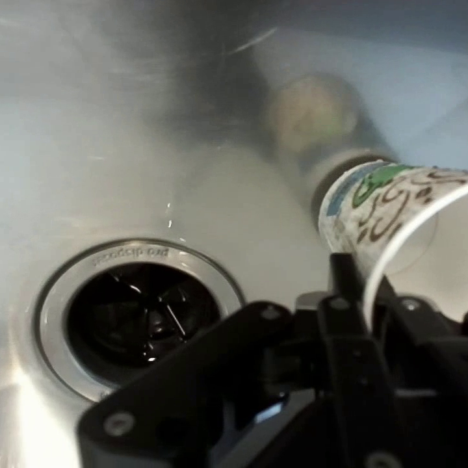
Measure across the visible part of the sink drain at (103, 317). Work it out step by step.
True span ≈ 10.6 cm
Edges: (45, 357), (200, 254)
Apparent span = √((200 − 45)² + (357 − 254)²) = 186 px
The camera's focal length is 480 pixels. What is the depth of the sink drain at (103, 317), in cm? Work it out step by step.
Depth = focal length × true span / apparent span = 480 × 10.6 / 186 = 27.4 cm
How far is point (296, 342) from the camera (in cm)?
12.0
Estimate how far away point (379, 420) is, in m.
0.077
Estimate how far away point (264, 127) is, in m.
0.232
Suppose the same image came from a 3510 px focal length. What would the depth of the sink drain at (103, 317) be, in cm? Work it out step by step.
Depth = focal length × true span / apparent span = 3510 × 10.6 / 186 = 200.0 cm
